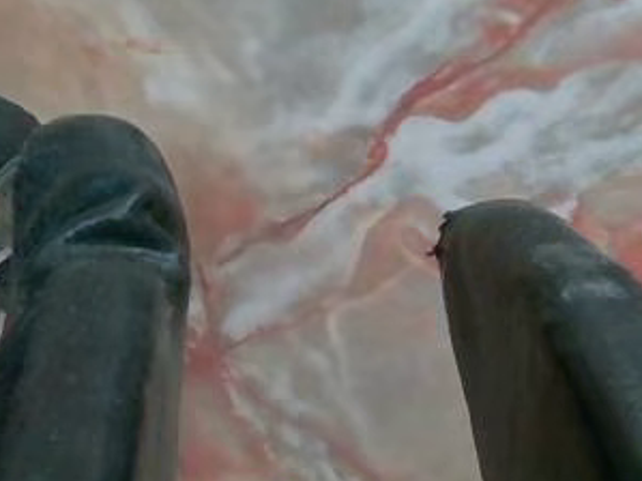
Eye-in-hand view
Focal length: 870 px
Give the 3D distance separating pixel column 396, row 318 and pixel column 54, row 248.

0.393 m

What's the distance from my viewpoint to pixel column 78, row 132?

0.095 m

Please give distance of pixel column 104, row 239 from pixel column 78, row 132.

0.019 m

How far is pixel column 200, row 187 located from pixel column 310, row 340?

0.111 m

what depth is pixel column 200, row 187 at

0.433 m

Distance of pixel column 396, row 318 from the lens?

0.466 m

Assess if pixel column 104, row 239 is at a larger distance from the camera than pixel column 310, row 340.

No

